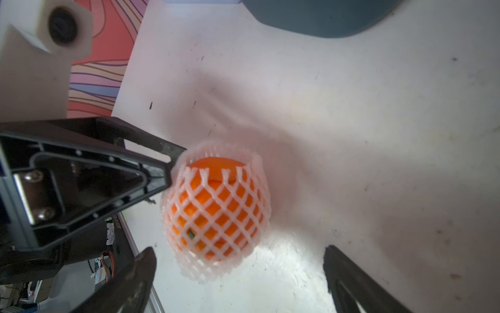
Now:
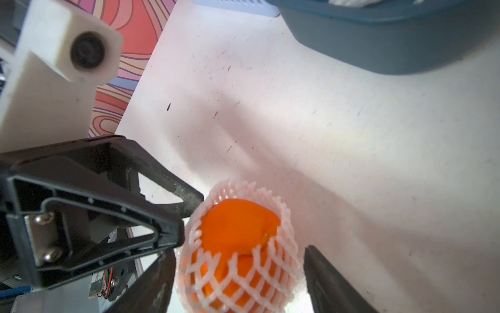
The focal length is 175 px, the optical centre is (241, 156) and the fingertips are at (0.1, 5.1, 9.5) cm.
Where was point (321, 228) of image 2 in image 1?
[293, 185]
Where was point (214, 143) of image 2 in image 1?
[198, 128]
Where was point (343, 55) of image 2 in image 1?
[297, 27]
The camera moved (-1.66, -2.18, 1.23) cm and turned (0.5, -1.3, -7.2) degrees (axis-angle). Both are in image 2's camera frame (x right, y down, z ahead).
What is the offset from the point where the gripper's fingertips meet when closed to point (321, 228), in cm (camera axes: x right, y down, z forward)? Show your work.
Same point in image 1: (293, 185)
Lens distortion: small, but non-square pixels can throw off triangulation
Estimated depth ~ 13.4 cm
Right of the camera ~ 6.1 cm
Down from the camera ~ 5.1 cm
Offset = (right, down, depth) - fingertips = (6.1, 5.1, 13.4) - (0.1, 5.1, 9.5) = (6.0, 0.0, 3.9) cm
Would closing now pinch that exact spot? no
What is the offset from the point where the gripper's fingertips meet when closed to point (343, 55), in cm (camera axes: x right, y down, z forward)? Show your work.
Same point in image 1: (297, 27)
Lens distortion: small
Without the rotation = (297, 27) rotated by (-0.5, 1.3, 7.2) degrees = (317, 37)
Parallax in x = 317 - 343 = -26 px
Pixels from centre = 317 - 241 = 76 px
Depth = (focal length * move right - pixels from centre * move ahead) / parallax = (175 * (-1.66) - 76 * 1.23) / (-26) = (-290.5 - 93.48) / (-26) = -383.98 / (-26) = 14.8 cm
Right of the camera ~ 8.7 cm
Down from the camera ~ -7.9 cm
Offset = (right, down, depth) - fingertips = (8.7, -7.9, 14.8) - (0.1, 5.1, 9.5) = (8.6, -13.0, 5.3) cm
Would closing now pinch that exact spot? no
